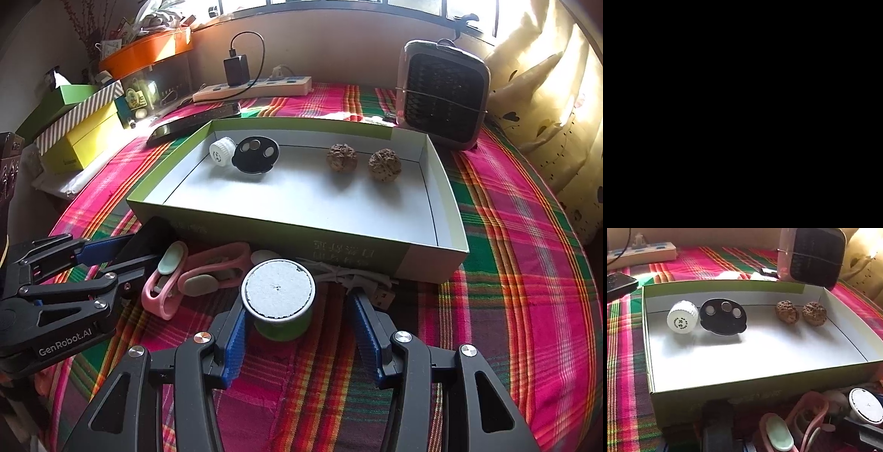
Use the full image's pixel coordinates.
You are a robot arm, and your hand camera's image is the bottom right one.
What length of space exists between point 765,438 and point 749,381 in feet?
0.110

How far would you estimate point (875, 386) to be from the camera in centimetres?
20.2

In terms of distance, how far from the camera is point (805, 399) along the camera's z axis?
0.140 meters

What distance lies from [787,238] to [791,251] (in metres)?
0.023

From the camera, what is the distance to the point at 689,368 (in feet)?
0.532

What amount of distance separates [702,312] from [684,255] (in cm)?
29.1

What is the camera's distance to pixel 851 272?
24.04 inches

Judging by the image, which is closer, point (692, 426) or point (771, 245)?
point (692, 426)

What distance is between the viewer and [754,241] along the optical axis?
57.6cm

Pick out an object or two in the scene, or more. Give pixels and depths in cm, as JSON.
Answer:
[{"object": "white cap", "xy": [683, 317], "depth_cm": 18.4}, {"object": "power strip", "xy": [644, 256], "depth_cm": 35.6}, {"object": "black disc", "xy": [723, 316], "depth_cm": 20.3}, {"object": "white foil lid", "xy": [866, 406], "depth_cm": 13.1}, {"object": "open green box", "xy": [774, 388], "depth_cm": 13.0}, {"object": "small heater", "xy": [810, 250], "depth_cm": 31.9}]

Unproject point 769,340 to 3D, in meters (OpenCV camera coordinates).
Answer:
(0.025, 0.000, 0.214)

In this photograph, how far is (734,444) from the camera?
0.097 metres

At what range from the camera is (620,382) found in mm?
140

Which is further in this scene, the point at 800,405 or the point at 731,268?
the point at 731,268

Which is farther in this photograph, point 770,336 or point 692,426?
point 770,336

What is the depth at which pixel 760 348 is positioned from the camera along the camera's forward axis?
0.661 feet

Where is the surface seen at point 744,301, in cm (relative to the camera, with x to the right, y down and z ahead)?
(0.0, -4.6, 25.5)

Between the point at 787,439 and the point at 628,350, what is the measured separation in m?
0.151
